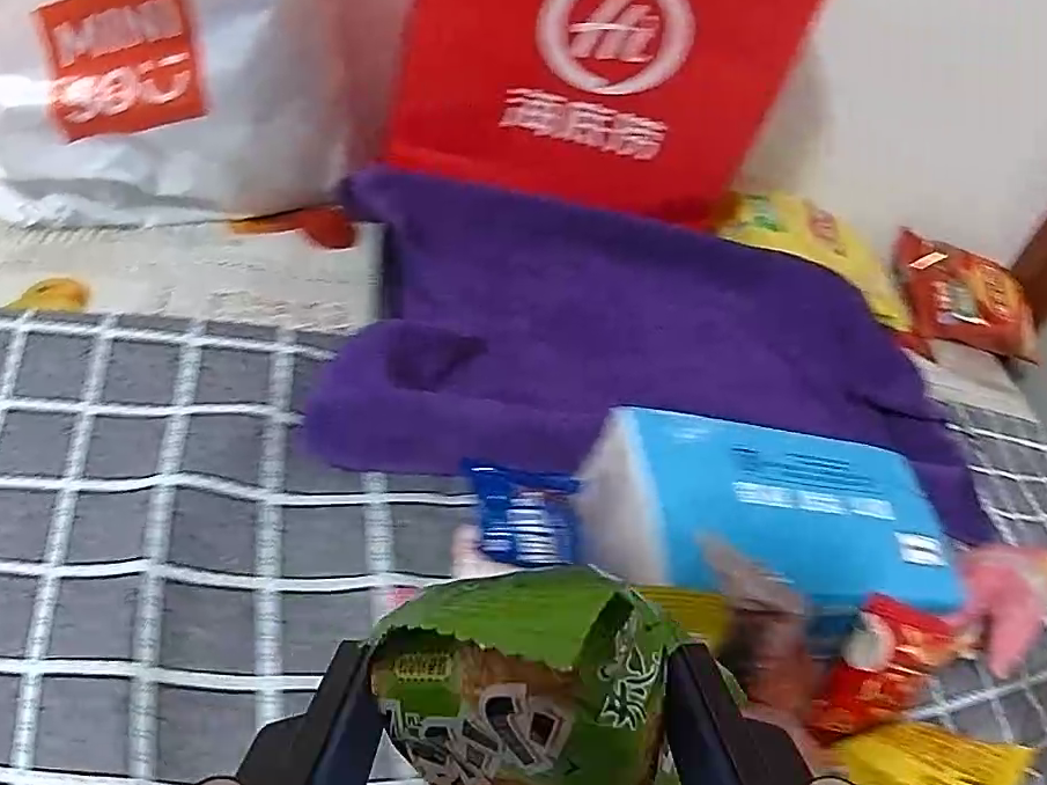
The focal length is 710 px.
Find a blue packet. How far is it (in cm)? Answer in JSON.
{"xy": [524, 513], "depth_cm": 26.4}
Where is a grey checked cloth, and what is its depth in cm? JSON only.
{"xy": [43, 560], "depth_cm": 21.5}
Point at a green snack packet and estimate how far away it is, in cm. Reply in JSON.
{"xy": [518, 690], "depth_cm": 9.5}
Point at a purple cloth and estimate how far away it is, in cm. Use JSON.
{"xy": [537, 314], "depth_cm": 38.8}
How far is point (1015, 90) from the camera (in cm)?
47.4
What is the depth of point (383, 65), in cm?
43.3
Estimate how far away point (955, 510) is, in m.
0.361
